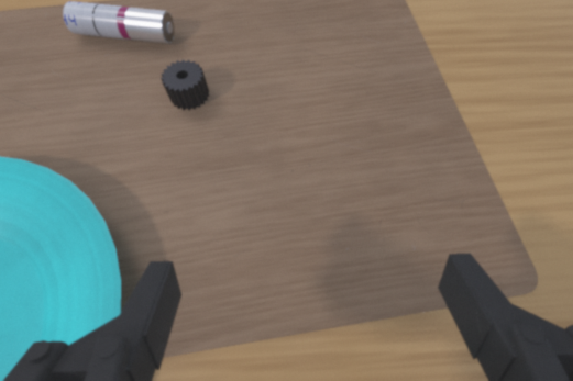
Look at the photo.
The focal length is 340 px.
Question: Does the end effector need a leftward or rightward shift to align with the gear?
Answer: Left

Question: Checking alignment with the battery: does the arm go left or right?
Answer: Left

Question: hmm, the spot at (63, 70)... left of my hand or right?
Answer: Left

Question: Quick check: fingertips to the battery, along the approach axis, how far in m?
Answer: 0.183 metres

